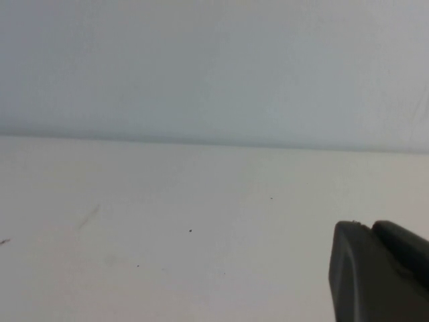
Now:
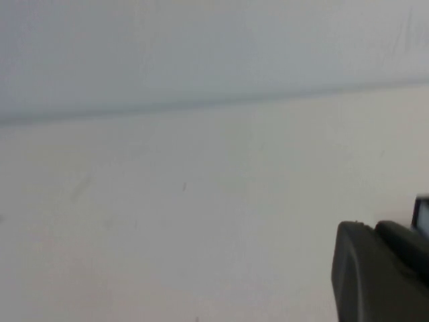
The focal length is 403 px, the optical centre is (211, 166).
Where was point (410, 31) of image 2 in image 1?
out of view
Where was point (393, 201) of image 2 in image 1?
hidden
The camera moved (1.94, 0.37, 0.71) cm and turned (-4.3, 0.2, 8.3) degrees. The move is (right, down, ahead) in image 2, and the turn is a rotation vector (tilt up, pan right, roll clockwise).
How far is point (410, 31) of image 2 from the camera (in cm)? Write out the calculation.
Match in image 1: out of view, so can't triangulate
Estimated depth: about 61.0 cm
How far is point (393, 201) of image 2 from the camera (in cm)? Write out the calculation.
Match in image 1: hidden, so can't triangulate
Estimated depth: about 37.9 cm
